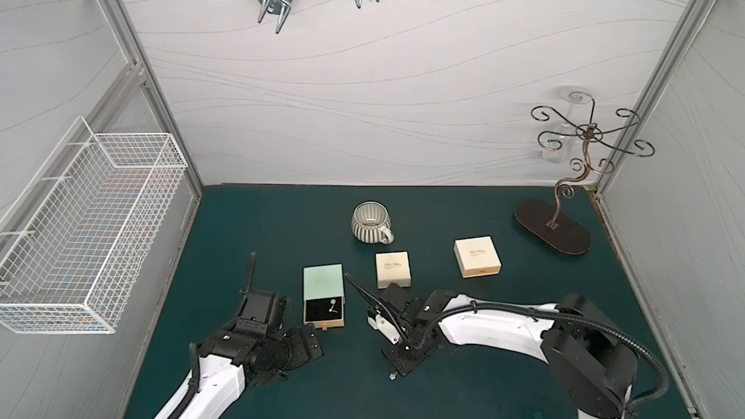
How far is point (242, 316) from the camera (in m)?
0.661
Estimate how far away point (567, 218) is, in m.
1.168
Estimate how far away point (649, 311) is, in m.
1.049
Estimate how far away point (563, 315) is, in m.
0.529
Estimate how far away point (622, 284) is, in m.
1.055
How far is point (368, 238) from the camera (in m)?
1.077
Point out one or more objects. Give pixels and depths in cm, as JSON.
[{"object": "grey ribbed ceramic cup", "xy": [368, 215], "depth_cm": 105.8}, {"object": "black metal jewelry stand", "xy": [541, 219], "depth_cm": 113.6}]
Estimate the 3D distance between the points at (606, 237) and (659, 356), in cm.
33.0
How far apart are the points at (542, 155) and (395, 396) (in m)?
0.694
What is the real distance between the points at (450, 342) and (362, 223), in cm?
47.7
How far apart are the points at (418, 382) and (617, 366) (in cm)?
45.4
